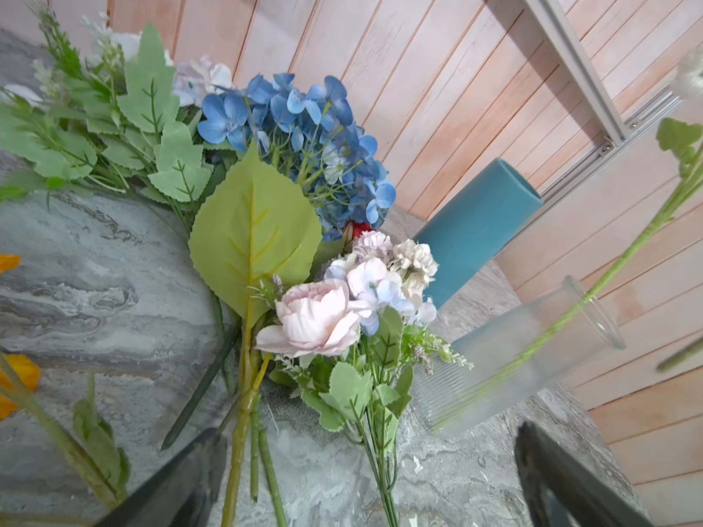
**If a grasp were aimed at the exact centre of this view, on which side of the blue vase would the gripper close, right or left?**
Left

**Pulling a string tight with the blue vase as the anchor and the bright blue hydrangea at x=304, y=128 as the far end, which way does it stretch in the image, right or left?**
Left

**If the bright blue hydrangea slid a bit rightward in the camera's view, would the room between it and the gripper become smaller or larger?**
Smaller

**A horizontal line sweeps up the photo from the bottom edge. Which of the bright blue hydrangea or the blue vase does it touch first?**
The blue vase

